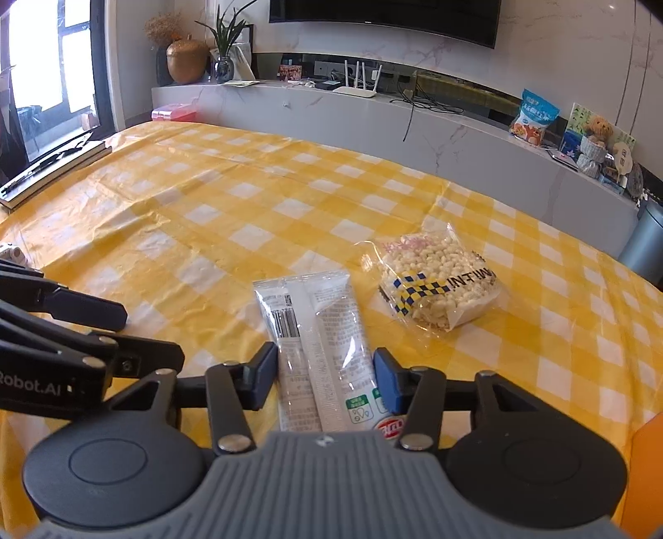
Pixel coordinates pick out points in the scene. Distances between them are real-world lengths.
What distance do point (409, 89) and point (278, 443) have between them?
1.635m

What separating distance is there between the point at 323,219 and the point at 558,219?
132.7 centimetres

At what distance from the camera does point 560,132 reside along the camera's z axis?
3.415ft

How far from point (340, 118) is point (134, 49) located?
1.878 meters

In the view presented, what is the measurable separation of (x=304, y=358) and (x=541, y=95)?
62.65 inches

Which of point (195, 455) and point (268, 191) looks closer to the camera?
point (195, 455)

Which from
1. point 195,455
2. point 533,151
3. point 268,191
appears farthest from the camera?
point 533,151

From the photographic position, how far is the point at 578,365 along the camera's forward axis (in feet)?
0.547

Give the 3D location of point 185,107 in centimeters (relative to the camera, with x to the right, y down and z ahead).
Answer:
(-87.9, -106.1, 157.0)

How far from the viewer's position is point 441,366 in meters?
0.169

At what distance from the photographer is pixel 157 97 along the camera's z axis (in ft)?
5.821

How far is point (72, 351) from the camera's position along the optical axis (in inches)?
2.88

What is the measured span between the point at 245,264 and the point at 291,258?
3.5cm

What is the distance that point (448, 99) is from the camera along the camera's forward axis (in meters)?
1.263

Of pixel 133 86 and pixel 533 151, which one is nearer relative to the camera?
pixel 533 151

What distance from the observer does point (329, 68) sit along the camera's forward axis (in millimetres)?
1414

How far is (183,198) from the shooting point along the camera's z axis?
11.42 inches

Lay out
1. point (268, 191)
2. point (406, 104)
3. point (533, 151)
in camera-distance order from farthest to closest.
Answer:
point (406, 104)
point (533, 151)
point (268, 191)

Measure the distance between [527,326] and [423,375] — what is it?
0.158m

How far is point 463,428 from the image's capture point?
0.140m

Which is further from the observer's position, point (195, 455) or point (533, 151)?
point (533, 151)

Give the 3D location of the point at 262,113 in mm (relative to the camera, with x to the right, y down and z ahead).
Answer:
(-352, -899, 1496)

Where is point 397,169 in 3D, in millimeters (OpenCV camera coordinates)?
(90, -139, 371)
